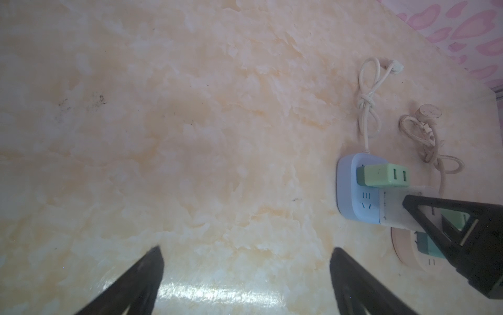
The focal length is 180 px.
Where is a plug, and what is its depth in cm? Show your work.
Position in the image: (381, 175)
Opposite edges: (382, 164), (383, 187)
Size in the image = √((383 − 382)² + (187 − 164)²) = 23 px
Physical size ≈ 2.8 cm
Distance = focal length × physical size ÷ size in the image = 180 × 2.8 ÷ 23 = 21.9 cm
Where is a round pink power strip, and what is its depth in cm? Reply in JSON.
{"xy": [418, 260], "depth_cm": 28.1}
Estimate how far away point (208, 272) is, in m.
0.20
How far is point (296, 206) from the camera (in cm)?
25.5
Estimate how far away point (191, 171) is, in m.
0.21
